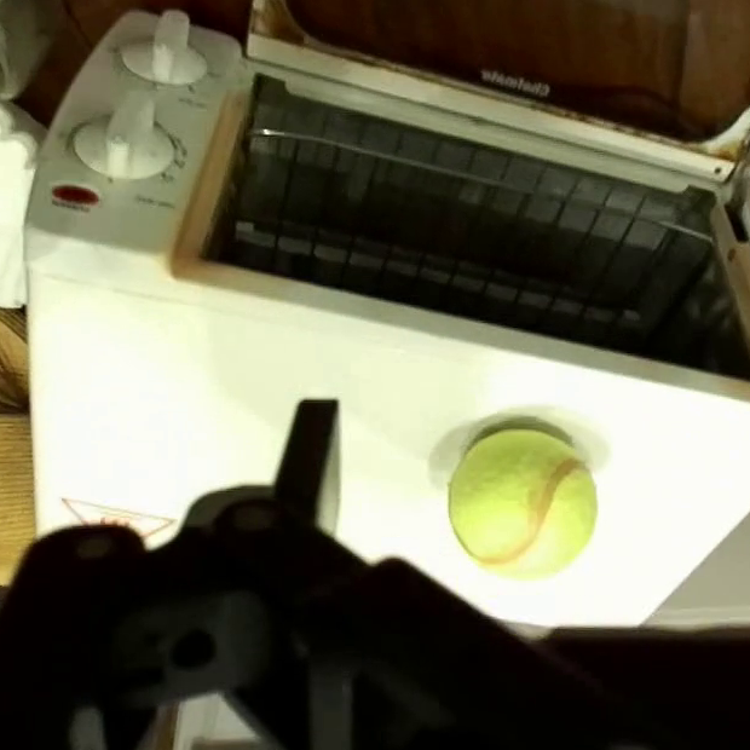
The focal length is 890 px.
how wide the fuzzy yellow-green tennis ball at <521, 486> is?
Around 6.1 centimeters
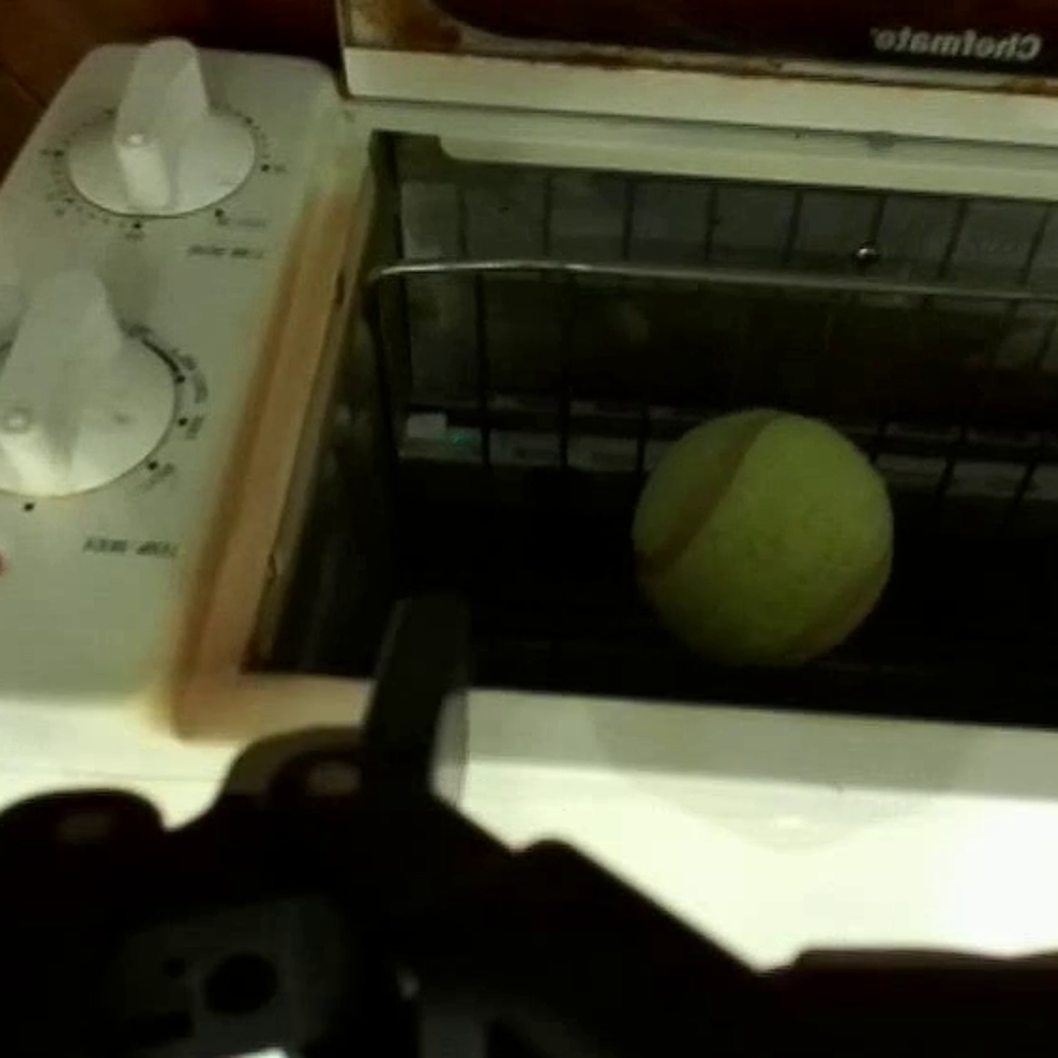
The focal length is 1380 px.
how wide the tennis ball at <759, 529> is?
Around 6.2 centimeters
